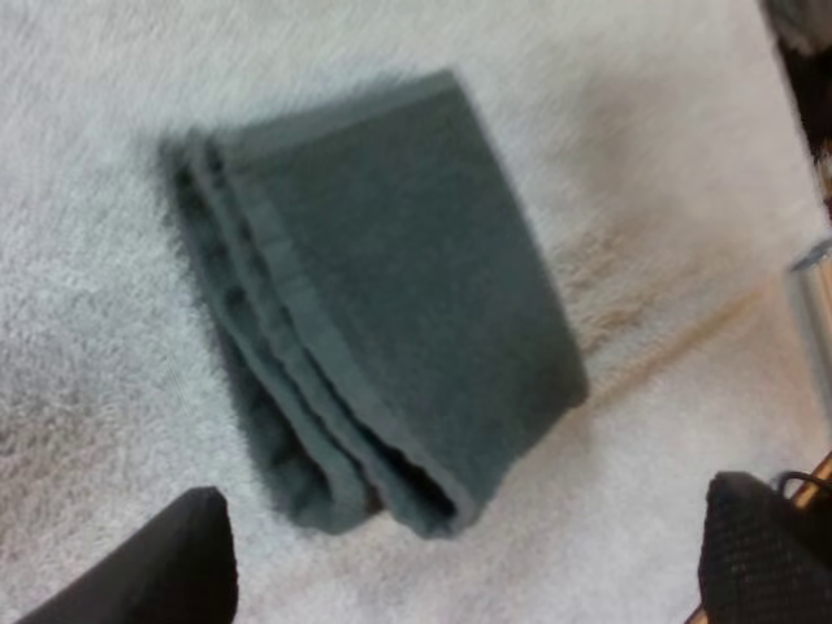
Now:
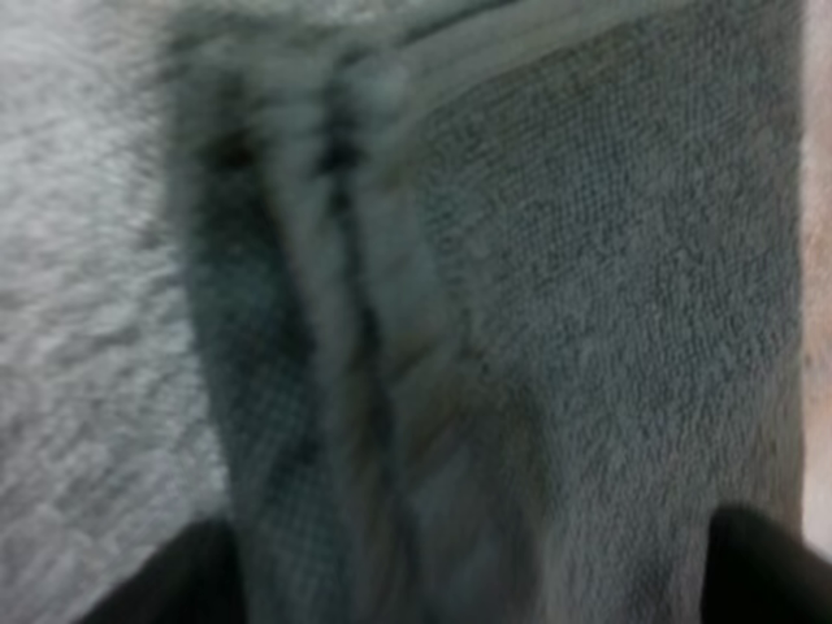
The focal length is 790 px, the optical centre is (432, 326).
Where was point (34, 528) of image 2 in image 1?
[126, 346]
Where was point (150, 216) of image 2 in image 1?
[163, 220]
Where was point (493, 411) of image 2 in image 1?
[355, 317]
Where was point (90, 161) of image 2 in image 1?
[137, 199]
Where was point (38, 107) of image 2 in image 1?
[116, 180]
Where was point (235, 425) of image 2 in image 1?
[210, 307]
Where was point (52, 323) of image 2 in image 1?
[128, 260]
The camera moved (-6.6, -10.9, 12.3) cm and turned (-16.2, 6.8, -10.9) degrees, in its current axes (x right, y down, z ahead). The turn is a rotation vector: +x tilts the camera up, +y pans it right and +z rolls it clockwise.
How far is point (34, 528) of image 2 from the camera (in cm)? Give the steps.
Same point in image 1: (126, 346)
Lens distortion: small
Without the rotation = (126, 346) rotated by (16.2, -6.8, 10.9) degrees = (20, 38)
Disparity in y = 38 - 528 = -490 px
Pixels from centre = 38 - 326 = -288 px
Depth = (focal length · move down - pixels from centre · move ahead) / disparity = (790 · (-10.9) - (-288) · 12.3) / (-490) = (-8611 - (-3542.4)) / (-490) = -5068.6 / (-490) = 10.3 cm
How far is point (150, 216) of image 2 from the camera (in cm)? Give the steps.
Same point in image 1: (163, 220)
Lens distortion: small
Without the rotation = (163, 220) rotated by (16.2, -6.8, 10.9) degrees = (74, -103)
Disparity in y = -103 - 216 = -319 px
Pixels from centre = -103 - 326 = -429 px
Depth = (focal length · move down - pixels from centre · move ahead) / disparity = (790 · (-10.9) - (-429) · 12.3) / (-319) = (-8611 - (-5276.7)) / (-319) = -3334.3 / (-319) = 10.5 cm
